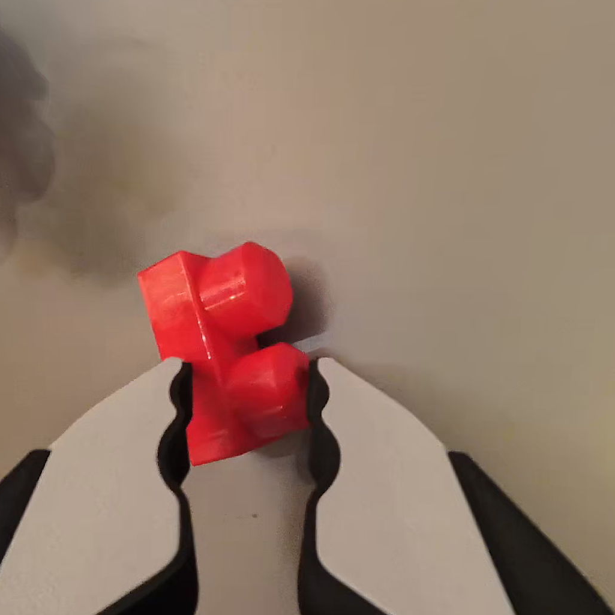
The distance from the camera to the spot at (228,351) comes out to 0.143 m.
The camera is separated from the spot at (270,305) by 0.144 m.
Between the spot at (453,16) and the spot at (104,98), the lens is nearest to the spot at (453,16).
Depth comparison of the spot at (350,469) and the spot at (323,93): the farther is the spot at (323,93).
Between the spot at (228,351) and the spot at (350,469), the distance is 0.067 m.
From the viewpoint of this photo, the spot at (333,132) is 0.172 m away.
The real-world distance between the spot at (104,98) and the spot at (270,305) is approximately 0.119 m.
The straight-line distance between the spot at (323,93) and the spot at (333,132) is 0.013 m.
